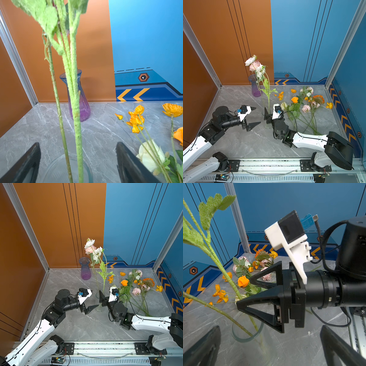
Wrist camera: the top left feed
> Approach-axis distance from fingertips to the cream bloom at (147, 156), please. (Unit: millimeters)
107 mm from the fingertips.
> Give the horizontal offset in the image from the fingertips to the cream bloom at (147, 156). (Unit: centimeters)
That's 19.0 cm right.
